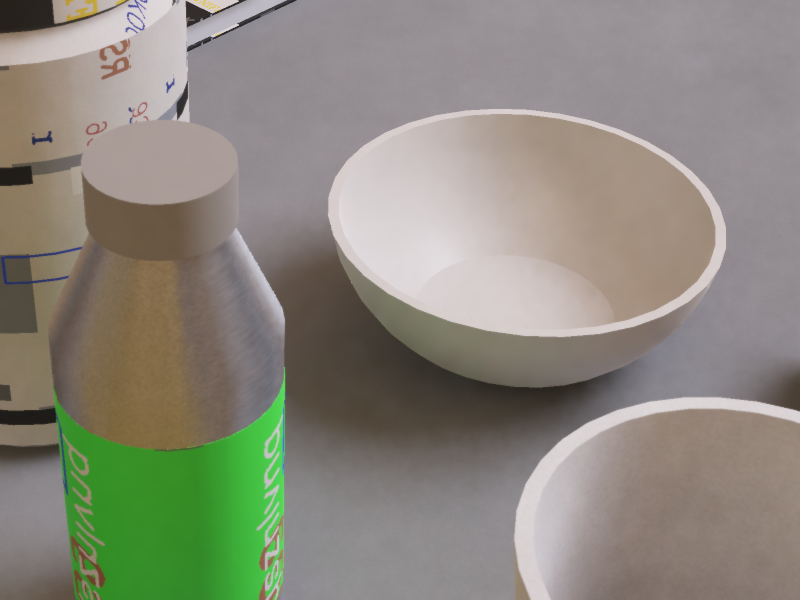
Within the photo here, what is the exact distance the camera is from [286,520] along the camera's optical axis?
1.388 ft

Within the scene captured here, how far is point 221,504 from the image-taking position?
343 mm

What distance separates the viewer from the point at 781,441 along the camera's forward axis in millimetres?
292

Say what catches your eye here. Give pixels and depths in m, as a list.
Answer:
- bowl (524, 243): 0.514 m

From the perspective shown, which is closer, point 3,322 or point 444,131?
point 3,322

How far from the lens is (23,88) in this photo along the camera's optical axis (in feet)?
1.207

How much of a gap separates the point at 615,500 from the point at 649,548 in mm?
16

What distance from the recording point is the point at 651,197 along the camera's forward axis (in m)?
0.498

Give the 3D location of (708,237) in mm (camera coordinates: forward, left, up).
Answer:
(469, -88, 18)

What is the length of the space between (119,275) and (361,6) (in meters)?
0.354

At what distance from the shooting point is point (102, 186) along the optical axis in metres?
0.308

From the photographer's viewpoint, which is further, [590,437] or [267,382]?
[267,382]

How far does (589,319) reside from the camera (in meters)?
0.490

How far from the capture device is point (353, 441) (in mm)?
448

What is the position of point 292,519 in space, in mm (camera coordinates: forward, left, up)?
(424, 28, -57)

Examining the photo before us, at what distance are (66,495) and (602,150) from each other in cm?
22.1

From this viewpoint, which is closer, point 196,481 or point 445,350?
point 196,481

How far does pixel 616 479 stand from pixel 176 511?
9.7 centimetres
